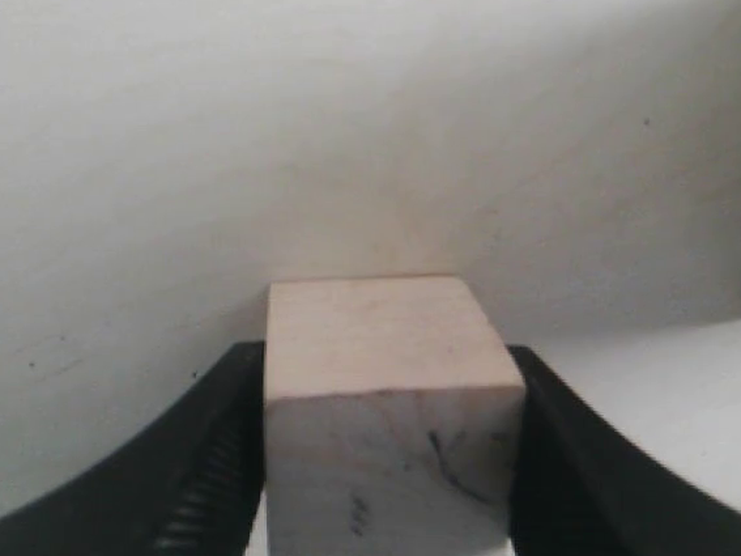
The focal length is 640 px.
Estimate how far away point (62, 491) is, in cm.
7.0
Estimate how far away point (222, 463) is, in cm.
8.9
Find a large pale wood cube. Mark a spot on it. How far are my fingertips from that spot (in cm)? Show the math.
Where the fingertips would meet: at (390, 392), depth ~ 12.0 cm
Large pale wood cube: at (394, 383), depth ~ 9.8 cm
Forward = object depth - fingertip depth = 9.8 - 12.0 = -2.2 cm
Right of the fingertips ~ 0.0 cm
Down from the fingertips ~ -0.7 cm
Distance = sqrt(forward**2 + right**2 + down**2) = sqrt((-2.2)**2 + 0.0**2 + (-0.7)**2) = 2.3 cm
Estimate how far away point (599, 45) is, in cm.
12.3
